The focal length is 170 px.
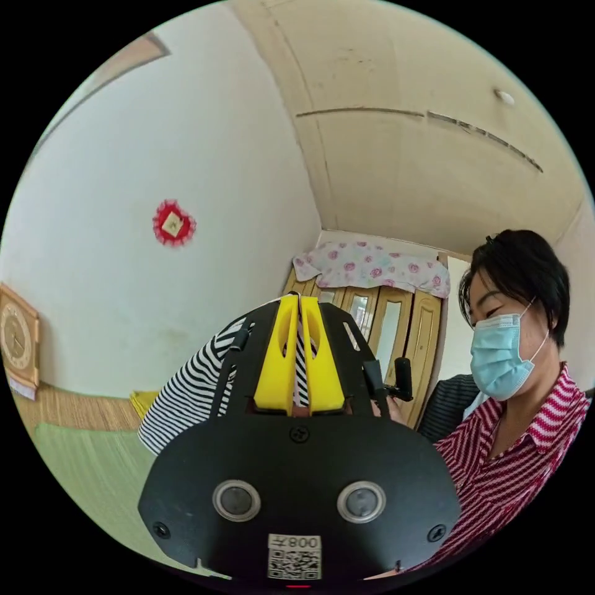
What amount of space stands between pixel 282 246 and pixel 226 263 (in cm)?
114.0

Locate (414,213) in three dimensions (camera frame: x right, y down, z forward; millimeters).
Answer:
(1978, -1563, 2411)

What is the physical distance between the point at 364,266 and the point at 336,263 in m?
0.465

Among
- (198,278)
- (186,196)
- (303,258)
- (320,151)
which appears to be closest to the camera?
(186,196)

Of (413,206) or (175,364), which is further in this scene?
(413,206)

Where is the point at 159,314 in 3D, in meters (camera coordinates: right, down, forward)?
(-1.175, 0.092, 1.168)

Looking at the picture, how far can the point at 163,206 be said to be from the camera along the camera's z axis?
975mm

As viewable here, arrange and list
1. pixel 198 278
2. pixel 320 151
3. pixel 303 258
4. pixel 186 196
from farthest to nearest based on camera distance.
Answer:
pixel 303 258, pixel 320 151, pixel 198 278, pixel 186 196

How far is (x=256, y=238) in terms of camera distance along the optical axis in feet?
6.776

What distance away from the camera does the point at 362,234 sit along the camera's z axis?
3.452 meters

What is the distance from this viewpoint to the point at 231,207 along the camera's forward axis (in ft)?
5.198

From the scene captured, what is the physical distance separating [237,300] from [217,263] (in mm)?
549

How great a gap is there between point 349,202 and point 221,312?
2.862 m

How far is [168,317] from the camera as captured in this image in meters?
1.256

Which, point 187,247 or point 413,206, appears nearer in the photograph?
point 187,247

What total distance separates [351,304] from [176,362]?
2445 mm

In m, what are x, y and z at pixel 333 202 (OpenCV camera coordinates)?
(0.630, -1.956, 3.015)

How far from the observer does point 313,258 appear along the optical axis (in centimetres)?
304.6

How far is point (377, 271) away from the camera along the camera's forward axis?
8.330 feet

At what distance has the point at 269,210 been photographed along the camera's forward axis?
2115 mm

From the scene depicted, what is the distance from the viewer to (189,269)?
1.375m

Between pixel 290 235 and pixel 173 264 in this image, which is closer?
pixel 173 264

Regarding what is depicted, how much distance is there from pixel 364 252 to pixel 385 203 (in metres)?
0.985
